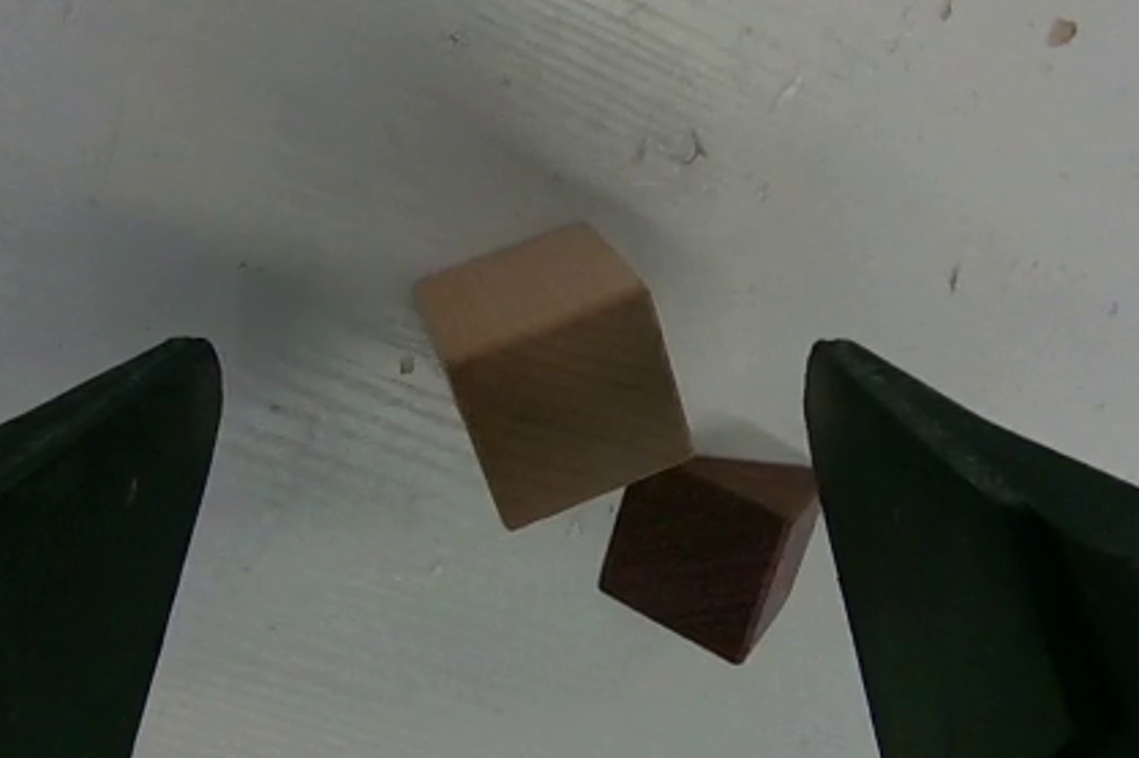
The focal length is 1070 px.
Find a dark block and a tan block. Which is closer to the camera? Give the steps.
Dark block: pixel (707, 552), depth ≈ 19.1 cm
Tan block: pixel (549, 372), depth ≈ 14.9 cm
Comparison: 14.9 < 19.1
Closer: tan block
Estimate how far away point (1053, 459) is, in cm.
9.8
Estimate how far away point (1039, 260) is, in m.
0.20
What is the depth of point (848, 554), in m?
0.13
